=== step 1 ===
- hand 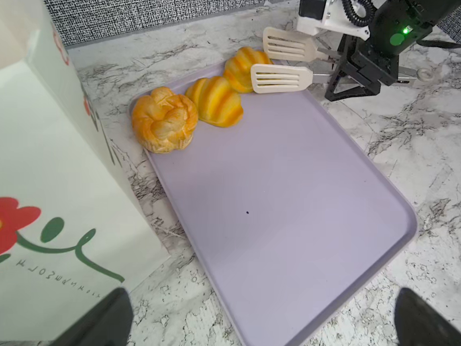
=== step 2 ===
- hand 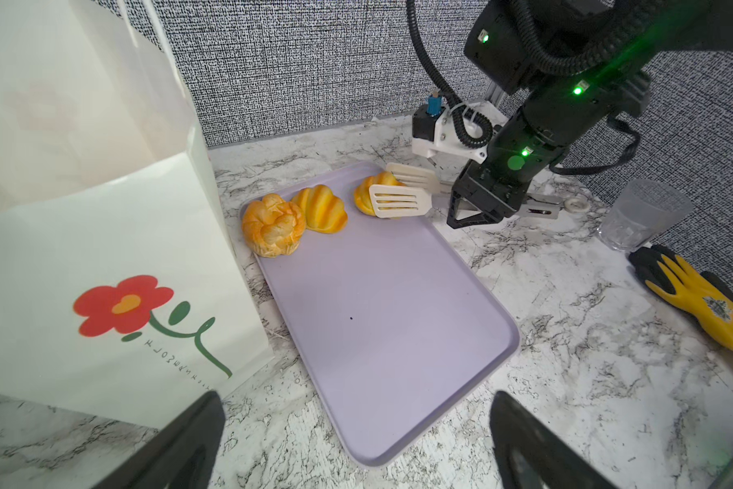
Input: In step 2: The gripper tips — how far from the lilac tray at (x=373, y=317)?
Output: 265 millimetres
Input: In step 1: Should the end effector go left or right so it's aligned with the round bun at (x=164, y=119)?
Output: left
